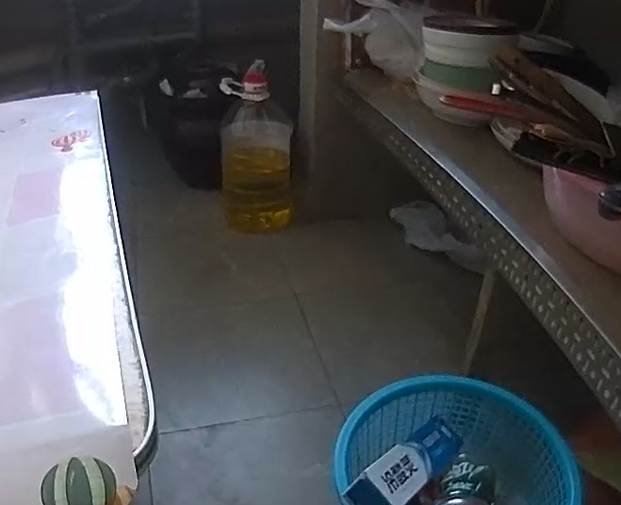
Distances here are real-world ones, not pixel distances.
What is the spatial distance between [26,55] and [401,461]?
1607 mm

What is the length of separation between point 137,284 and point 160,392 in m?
0.307

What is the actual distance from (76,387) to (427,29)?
79.4 centimetres

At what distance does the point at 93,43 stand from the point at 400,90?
0.937m

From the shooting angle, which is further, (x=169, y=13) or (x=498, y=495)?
(x=169, y=13)

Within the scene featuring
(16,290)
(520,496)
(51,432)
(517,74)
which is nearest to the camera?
(51,432)

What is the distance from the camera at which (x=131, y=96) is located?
161.9 cm

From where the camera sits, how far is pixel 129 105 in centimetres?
163.7

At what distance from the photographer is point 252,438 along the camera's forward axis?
0.798 meters

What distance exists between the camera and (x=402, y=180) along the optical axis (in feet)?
4.328

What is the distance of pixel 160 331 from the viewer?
0.989 meters

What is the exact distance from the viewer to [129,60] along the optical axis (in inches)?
60.99

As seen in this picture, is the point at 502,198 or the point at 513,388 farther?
the point at 513,388

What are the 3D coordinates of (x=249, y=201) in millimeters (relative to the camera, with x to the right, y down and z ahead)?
(-131, -114, 1275)

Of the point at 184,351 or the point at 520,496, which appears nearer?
the point at 520,496

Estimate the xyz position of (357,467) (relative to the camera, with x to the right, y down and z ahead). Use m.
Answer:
(0.051, 0.224, 0.584)

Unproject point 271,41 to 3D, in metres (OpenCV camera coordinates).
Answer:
(-0.102, -0.611, 1.604)

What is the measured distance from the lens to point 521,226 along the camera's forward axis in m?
0.625

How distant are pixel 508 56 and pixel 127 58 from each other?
1.200 meters

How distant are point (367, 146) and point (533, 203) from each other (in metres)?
0.626

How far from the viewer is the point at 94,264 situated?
1.084ft

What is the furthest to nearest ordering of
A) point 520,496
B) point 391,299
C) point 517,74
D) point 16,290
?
point 391,299, point 517,74, point 520,496, point 16,290

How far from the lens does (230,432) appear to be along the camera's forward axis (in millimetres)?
805
